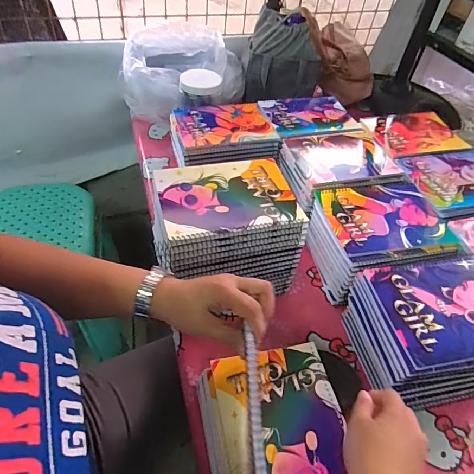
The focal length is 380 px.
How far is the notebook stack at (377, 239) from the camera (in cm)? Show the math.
Edges: (326, 295), (459, 238)
Physical span ≈ 26.1 cm
Span in pixels = √((459 - 326)² + (295 - 238)²) = 145 px
Depth = focal length × physical span / span in pixels = 380 × 26.1 / 145 = 68.4 cm
